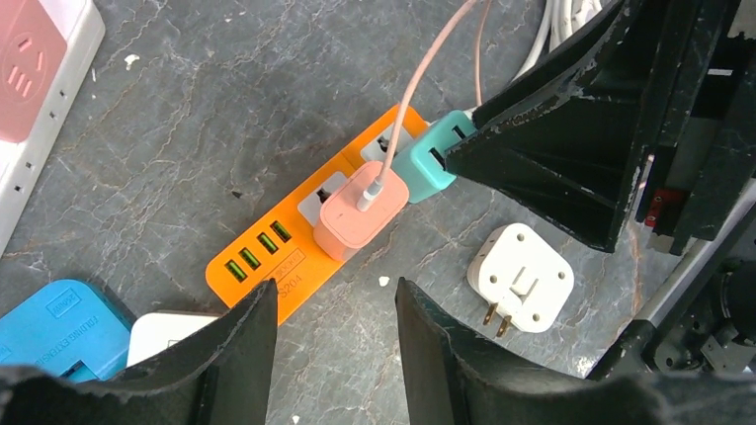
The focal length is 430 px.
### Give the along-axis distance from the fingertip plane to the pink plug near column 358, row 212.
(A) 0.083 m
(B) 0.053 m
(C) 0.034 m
(B)

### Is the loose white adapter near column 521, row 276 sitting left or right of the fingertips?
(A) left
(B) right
(B)

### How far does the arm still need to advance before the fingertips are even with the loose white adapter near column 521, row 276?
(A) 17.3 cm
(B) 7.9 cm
(B)

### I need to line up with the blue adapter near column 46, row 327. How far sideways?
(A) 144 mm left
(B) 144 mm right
(A)

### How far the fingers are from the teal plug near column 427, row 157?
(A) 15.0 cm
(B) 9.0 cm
(B)

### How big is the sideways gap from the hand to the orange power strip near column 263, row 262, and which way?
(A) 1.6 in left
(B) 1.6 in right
(A)

